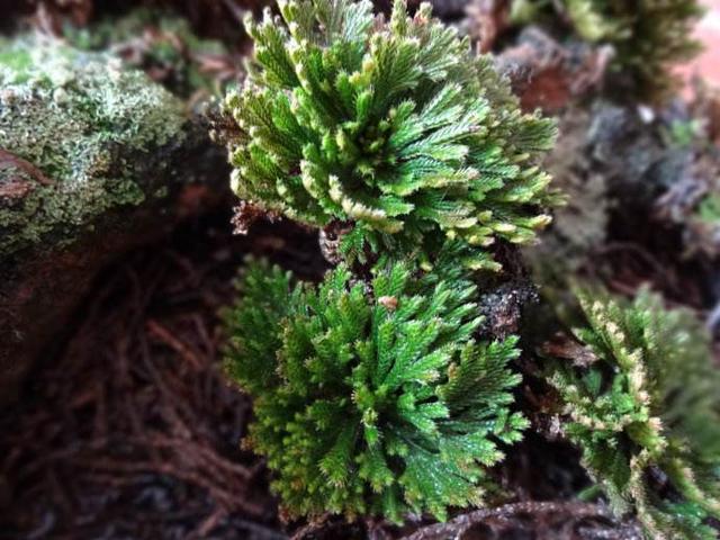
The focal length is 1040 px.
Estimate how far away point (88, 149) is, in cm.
38.7
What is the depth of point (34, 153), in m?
0.378
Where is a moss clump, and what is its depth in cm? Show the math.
Pixel: (374, 388)
Endpoints: (225, 321), (511, 442)
Apparent size = √((511 − 225)² + (442 − 321)²) = 311 px
Actual size ≈ 11.0 cm
Depth = focal length × actual size ÷ apparent size = 1040 × 11.0 ÷ 311 = 36.8 cm
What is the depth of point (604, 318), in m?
0.375
